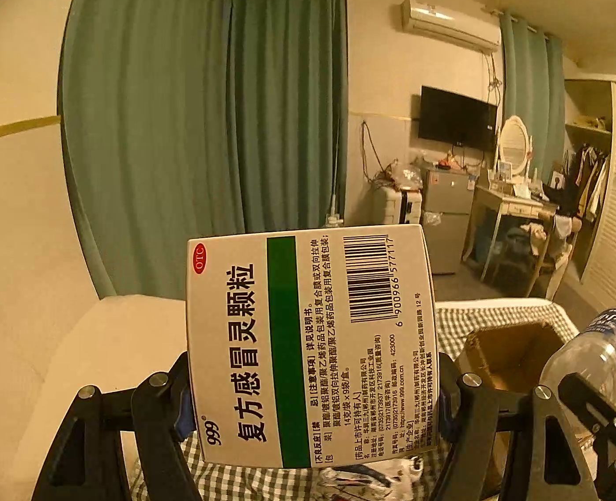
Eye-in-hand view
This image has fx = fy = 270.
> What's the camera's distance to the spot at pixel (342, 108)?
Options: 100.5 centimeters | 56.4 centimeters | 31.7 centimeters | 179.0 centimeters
179.0 centimeters
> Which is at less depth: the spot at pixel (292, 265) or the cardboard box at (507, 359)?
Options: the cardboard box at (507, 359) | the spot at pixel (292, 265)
the spot at pixel (292, 265)
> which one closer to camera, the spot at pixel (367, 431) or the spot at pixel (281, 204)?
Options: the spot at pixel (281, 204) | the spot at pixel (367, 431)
the spot at pixel (367, 431)
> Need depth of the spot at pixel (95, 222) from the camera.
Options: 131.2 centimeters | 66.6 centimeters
66.6 centimeters
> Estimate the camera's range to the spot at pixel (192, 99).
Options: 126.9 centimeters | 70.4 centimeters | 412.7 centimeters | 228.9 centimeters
126.9 centimeters
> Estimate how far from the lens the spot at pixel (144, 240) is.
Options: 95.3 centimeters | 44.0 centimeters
95.3 centimeters
